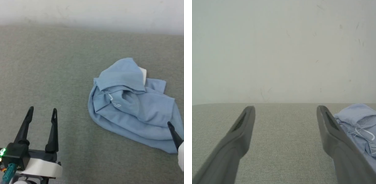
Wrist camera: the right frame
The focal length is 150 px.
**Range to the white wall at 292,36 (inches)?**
23.0 inches

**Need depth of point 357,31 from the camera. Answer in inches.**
22.3 inches

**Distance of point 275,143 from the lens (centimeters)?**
32.6 centimeters

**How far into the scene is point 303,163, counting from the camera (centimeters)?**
27.6 centimeters

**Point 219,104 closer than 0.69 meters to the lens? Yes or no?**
Yes

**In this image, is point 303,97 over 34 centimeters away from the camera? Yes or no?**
Yes

